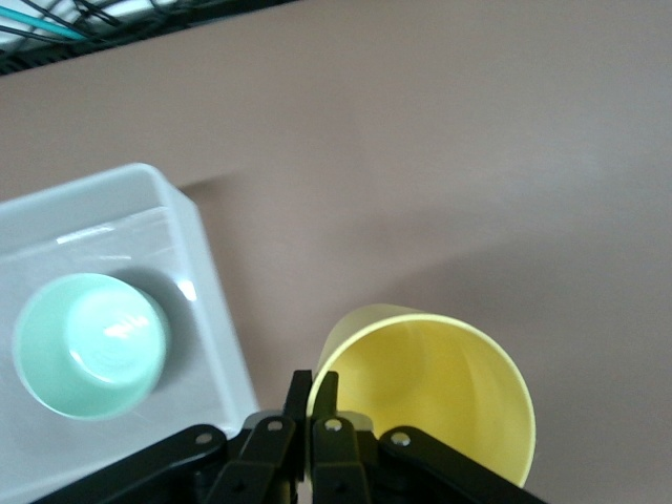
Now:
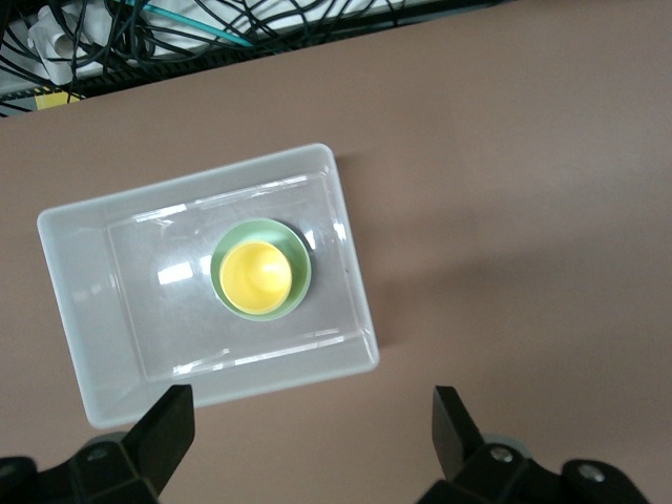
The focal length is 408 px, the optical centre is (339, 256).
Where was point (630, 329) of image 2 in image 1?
[603, 383]
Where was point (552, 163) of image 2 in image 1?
[487, 173]
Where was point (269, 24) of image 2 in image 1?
[106, 10]
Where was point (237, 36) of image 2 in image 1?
[63, 26]
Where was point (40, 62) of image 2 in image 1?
out of view
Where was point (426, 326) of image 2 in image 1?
hidden
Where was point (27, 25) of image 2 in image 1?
out of view
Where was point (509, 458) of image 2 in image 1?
on the gripper
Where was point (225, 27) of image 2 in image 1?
[43, 15]
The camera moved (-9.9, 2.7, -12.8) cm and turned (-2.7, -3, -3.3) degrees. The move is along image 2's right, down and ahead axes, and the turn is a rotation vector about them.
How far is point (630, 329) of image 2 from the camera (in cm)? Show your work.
In image 1: (603, 383)
Lens distortion: small
With the camera's turn undone = (603, 383) rotated by (2.7, 3, 3.3) degrees = (623, 382)
Parallax in y = 382 - 329 = 53 px
Pixels from centre = 382 - 256 = 126 px
Depth = (focal length * move down - pixels from centre * move ahead) / parallax = (408 * 2.7 - 126 * (-12.8)) / 53 = (1101.6 - (-1612.8)) / 53 = 2714.4 / 53 = 51.2 cm
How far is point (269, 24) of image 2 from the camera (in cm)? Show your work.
In image 1: (106, 10)
Lens distortion: small
With the camera's turn undone = (106, 10) rotated by (2.7, 3, 3.3) degrees = (142, -22)
Parallax in x = 142 - 269 = -127 px
Pixels from centre = 142 - 339 = -197 px
Depth = (focal length * move right - pixels from centre * move ahead) / parallax = (408 * (-9.9) - (-197) * (-12.8)) / (-127) = (-4039.2 - 2521.6) / (-127) = -6560.8 / (-127) = 51.7 cm
